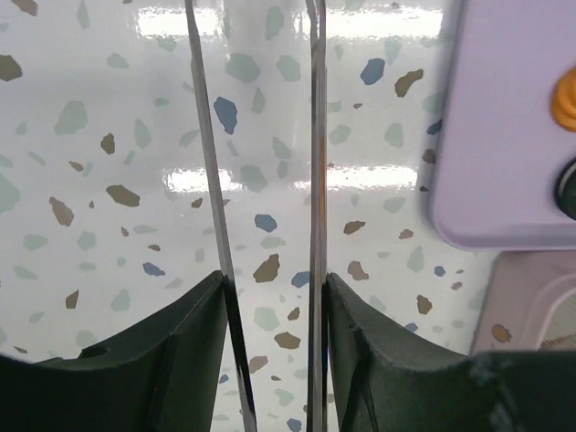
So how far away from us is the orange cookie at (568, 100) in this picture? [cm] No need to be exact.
Approx. 20 centimeters.

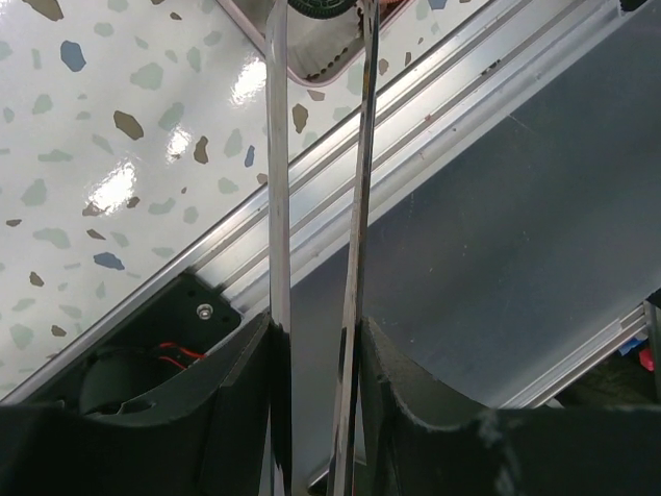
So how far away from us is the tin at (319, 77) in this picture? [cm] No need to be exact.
Approx. 26 centimeters.

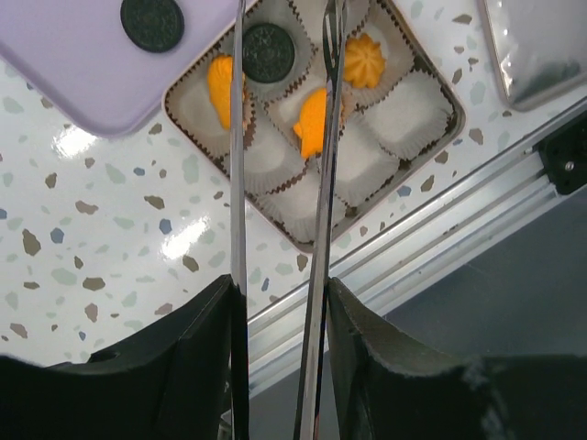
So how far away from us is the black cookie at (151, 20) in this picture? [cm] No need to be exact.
Approx. 27 centimeters.

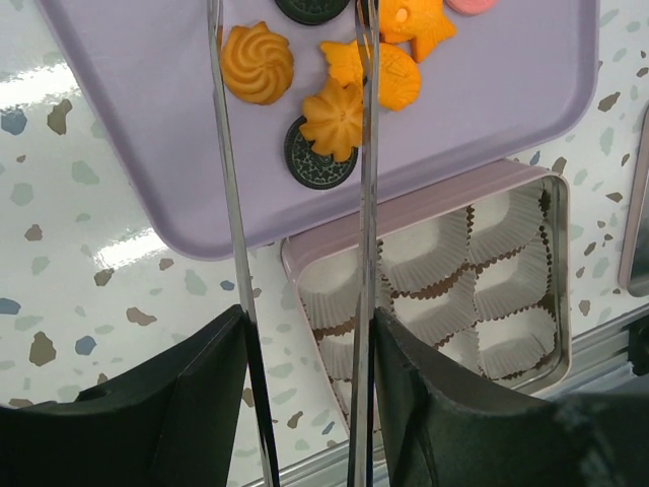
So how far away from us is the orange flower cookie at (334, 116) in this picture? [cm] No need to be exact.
Approx. 22 centimeters.

